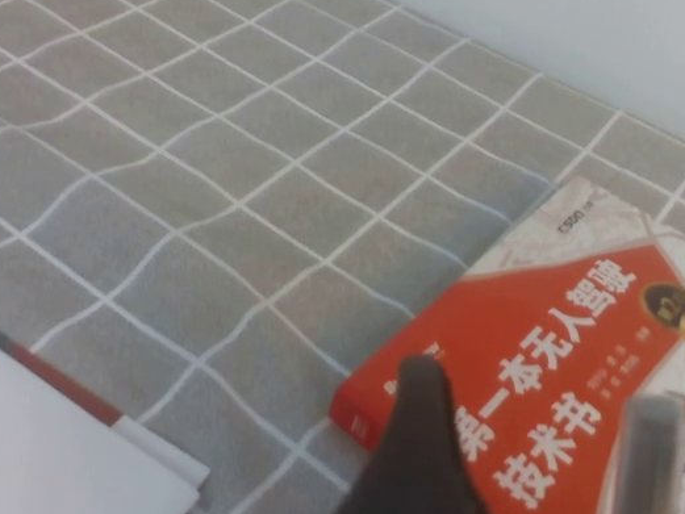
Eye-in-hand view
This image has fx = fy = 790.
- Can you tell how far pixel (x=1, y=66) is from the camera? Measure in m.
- Approximately 0.391m.
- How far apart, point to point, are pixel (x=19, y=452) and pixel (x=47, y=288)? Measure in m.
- Looks like 0.070m.
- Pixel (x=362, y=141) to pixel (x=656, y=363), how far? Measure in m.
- 0.171m or so.
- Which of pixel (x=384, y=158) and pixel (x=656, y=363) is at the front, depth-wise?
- That's pixel (x=656, y=363).
